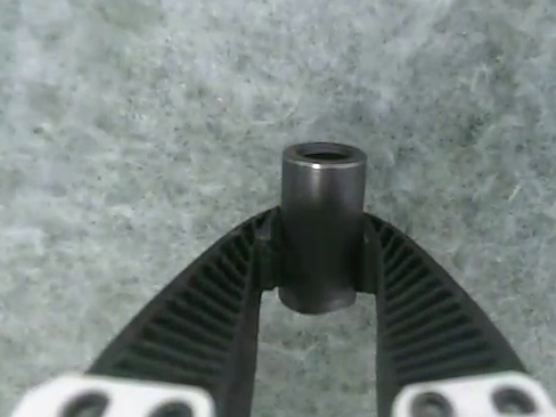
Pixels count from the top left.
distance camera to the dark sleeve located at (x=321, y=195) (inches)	4
